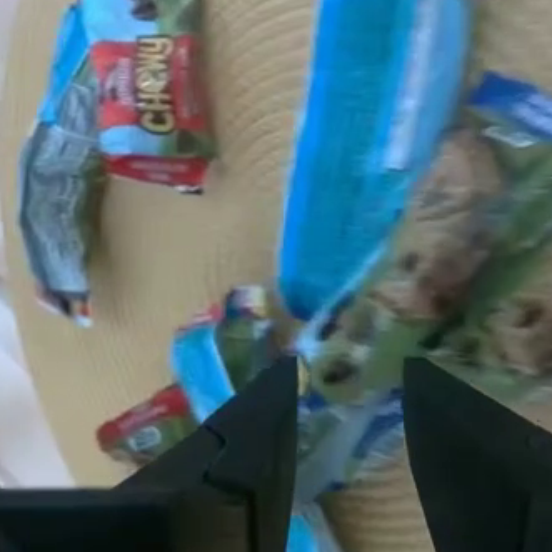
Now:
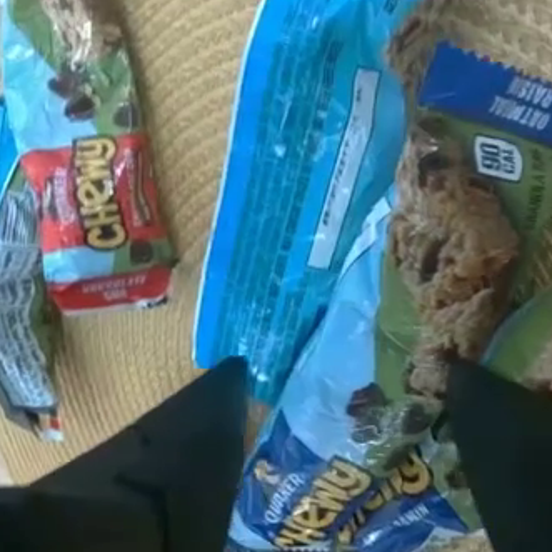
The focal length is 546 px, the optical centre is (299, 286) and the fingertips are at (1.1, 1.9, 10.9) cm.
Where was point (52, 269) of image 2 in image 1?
[108, 142]
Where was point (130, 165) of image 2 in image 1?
[185, 63]
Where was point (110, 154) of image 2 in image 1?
[168, 51]
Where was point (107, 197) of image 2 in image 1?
[162, 87]
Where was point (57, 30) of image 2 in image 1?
out of view
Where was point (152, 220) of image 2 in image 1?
[198, 115]
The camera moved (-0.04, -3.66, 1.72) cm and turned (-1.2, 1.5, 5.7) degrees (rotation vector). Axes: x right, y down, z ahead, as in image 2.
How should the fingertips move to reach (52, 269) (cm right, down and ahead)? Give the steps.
In image 1: (108, 142)
Lens distortion: small
With the camera's turn undone = (108, 142) rotated by (1.2, -1.5, -5.7) degrees = (77, 149)
Shift in y = 149 - 269 = -120 px
Pixels from centre = 149 - 286 = -137 px
Depth = (focal length * move down - pixels from centre * move ahead) / shift = (546 * (-3.66) - (-137) * 1.72) / (-120) = (-1998.36 - (-235.64)) / (-120) = -1762.72 / (-120) = 14.7 cm
Right of the camera = (x - centre x) * depth / focal length = (52 - 299) * 14.7 / 546 = -6.6 cm
Down from the camera = (y - centre y) * depth / focal length = (269 - 286) * 14.7 / 546 = -0.5 cm
From the fingertips = (right, down, depth) - fingertips = (-6.6, -0.5, 14.7) - (1.1, 1.9, 10.9) = (-7.7, -2.4, 3.8) cm
If I closed now, would that point be between the fingertips? no
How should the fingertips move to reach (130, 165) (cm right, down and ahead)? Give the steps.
In image 1: (185, 63)
Lens distortion: small
With the camera's turn undone = (185, 63) rotated by (1.2, -1.5, -5.7) degrees = (146, 61)
Shift in y = 61 - 165 = -104 px
Pixels from centre = 61 - 286 = -225 px
Depth = (focal length * move down - pixels from centre * move ahead) / shift = (546 * (-3.66) - (-225) * 1.72) / (-104) = (-1998.36 - (-387)) / (-104) = -1611.36 / (-104) = 15.5 cm
Right of the camera = (x - centre x) * depth / focal length = (130 - 299) * 15.5 / 546 = -4.8 cm
Down from the camera = (y - centre y) * depth / focal length = (165 - 286) * 15.5 / 546 = -3.4 cm
From the fingertips = (right, down, depth) - fingertips = (-4.8, -3.4, 15.5) - (1.1, 1.9, 10.9) = (-5.9, -5.3, 4.6) cm
If I closed now, would that point be between the fingertips? no
